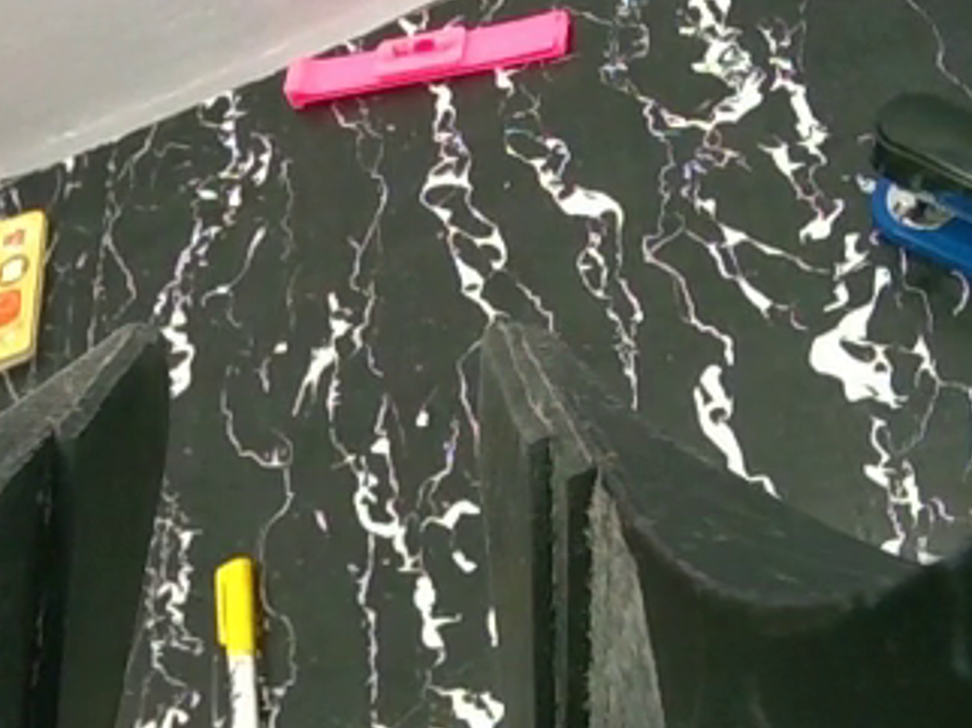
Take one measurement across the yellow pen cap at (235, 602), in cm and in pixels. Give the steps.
Actual size: about 3.7 cm
Edge pixels: (235, 560), (235, 653)
Size in pixels = 653 - 560 = 93 px
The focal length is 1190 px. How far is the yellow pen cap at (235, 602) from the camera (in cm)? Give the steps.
Depth = focal length * actual size / size in pixels = 1190 * 3.7 / 93 = 47.3 cm
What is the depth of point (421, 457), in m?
0.49
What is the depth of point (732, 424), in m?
0.44
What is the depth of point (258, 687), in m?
0.46
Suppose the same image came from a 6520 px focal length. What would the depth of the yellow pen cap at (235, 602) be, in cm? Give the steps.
Depth = focal length * actual size / size in pixels = 6520 * 3.7 / 93 = 259.4 cm
